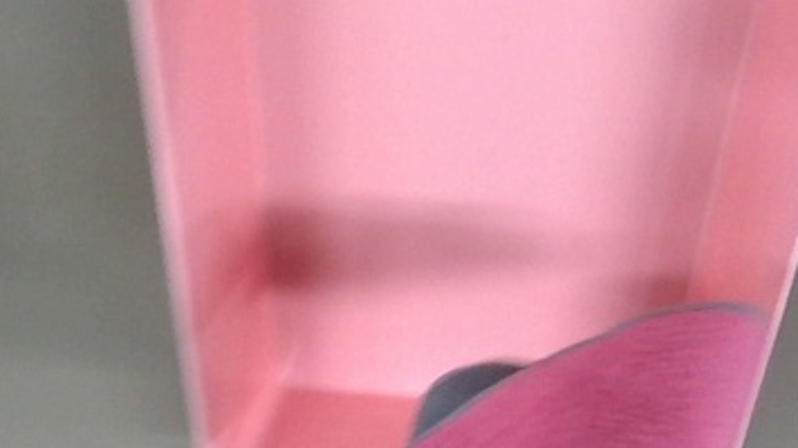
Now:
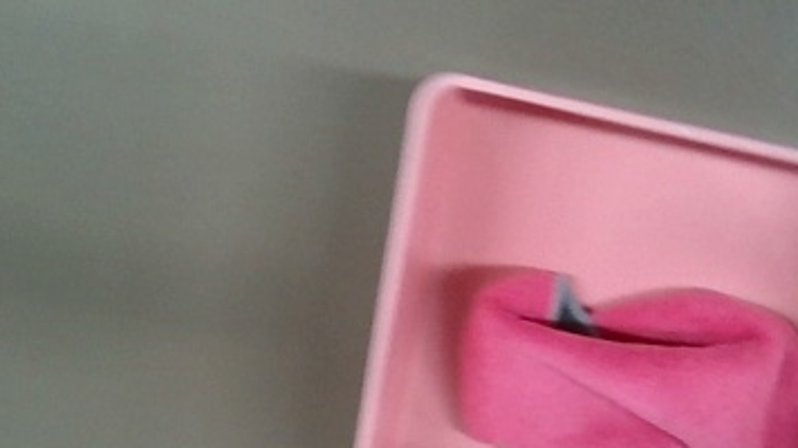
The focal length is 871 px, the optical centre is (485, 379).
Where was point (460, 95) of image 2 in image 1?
out of view
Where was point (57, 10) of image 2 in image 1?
out of view
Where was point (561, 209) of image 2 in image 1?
out of view
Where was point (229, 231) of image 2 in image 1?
out of view
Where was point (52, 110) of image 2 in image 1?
out of view
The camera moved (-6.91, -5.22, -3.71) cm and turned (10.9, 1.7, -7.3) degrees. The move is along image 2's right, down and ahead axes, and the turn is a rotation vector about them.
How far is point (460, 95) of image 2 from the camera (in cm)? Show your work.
Match in image 1: out of view, so can't triangulate
Estimated depth ~ 39.9 cm
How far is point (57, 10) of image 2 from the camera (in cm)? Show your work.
Match in image 1: out of view, so can't triangulate
Estimated depth ~ 39.7 cm
